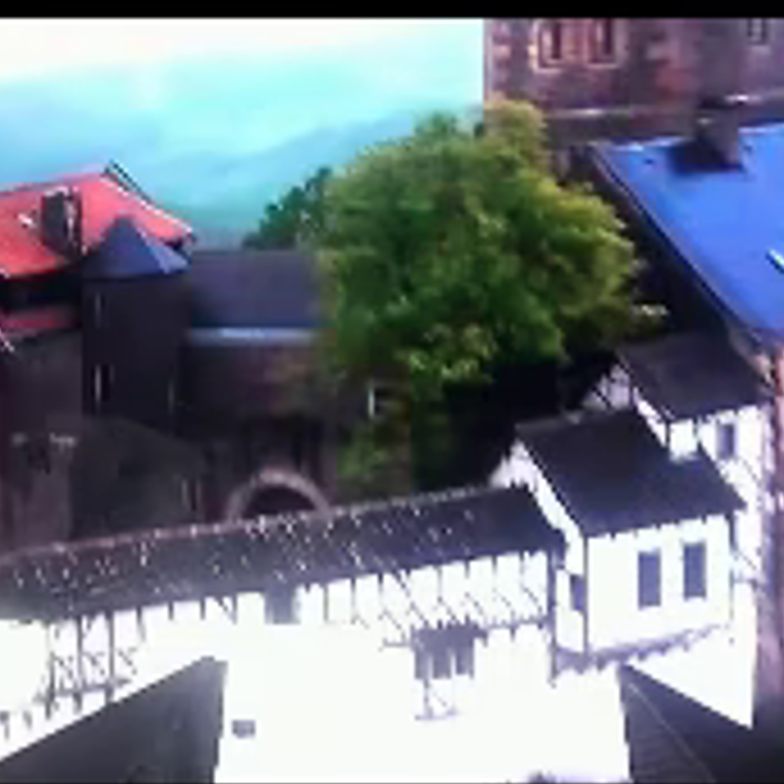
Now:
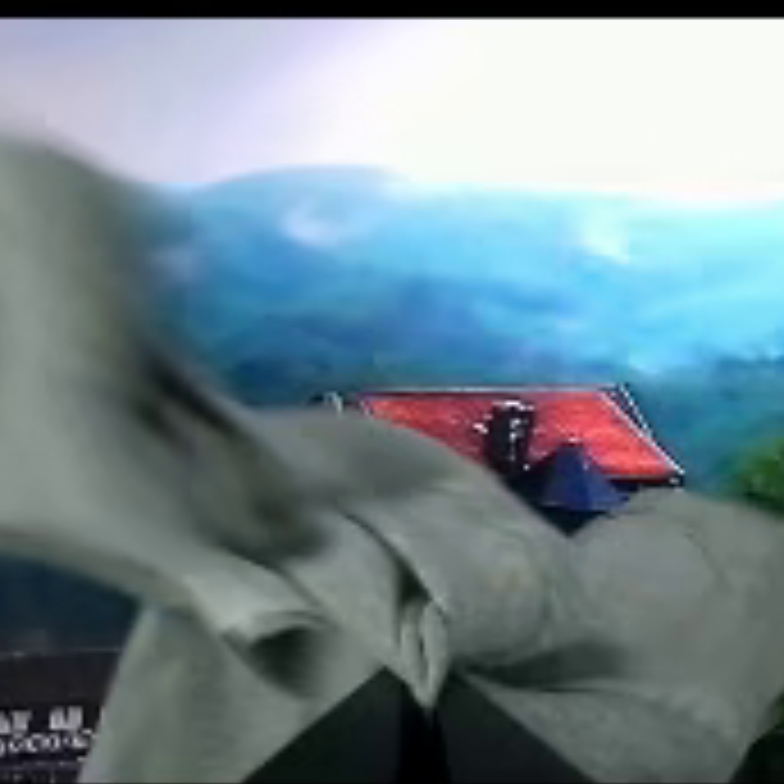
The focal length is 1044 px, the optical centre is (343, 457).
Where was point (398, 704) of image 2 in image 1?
on the gripper
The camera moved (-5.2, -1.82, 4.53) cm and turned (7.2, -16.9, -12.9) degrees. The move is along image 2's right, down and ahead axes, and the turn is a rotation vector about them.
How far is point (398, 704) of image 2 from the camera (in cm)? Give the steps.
Match in image 1: it moves with the camera, so can't triangulate
Estimated depth ≈ 14.1 cm
